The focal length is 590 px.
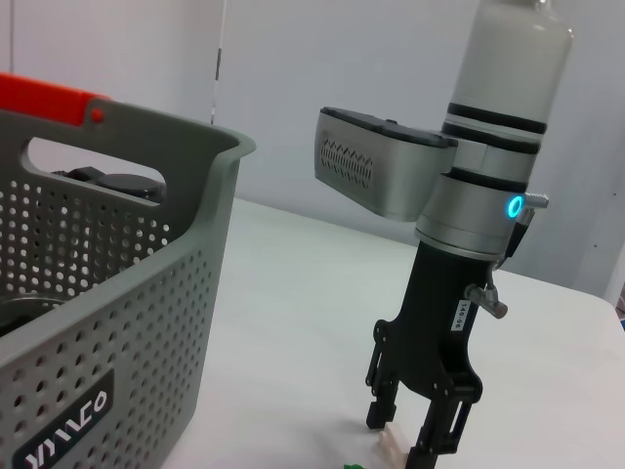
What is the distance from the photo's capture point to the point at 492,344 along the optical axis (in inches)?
23.57

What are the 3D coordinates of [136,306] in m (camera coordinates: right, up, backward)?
(-0.074, -0.030, -0.259)

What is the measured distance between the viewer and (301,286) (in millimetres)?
643

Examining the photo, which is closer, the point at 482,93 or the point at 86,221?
the point at 482,93

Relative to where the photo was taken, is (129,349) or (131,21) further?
(131,21)

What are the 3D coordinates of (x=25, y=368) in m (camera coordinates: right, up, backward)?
(-0.093, -0.043, -0.199)

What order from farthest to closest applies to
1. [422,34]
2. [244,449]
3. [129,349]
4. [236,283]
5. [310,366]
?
[422,34] > [236,283] > [310,366] > [244,449] > [129,349]

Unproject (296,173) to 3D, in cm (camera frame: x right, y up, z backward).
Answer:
(-1.5, 9.7, -89.4)

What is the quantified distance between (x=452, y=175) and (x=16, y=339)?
0.217 meters

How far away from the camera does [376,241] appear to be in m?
0.831

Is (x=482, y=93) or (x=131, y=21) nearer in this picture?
(x=482, y=93)

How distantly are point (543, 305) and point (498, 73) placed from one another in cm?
49.3

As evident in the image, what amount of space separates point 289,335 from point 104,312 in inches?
12.47

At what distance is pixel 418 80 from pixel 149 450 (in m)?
0.640

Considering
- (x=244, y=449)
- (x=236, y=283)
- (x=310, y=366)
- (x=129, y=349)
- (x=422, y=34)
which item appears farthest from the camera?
(x=422, y=34)

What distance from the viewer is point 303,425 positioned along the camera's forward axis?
42.3 cm

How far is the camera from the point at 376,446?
1.368 ft

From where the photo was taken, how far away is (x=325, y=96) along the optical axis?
0.848 meters

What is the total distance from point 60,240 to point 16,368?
262 millimetres

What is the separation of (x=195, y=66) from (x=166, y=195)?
17.93 inches

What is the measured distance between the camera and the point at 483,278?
0.328 metres

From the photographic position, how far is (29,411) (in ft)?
0.680

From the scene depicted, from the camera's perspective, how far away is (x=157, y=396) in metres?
0.312
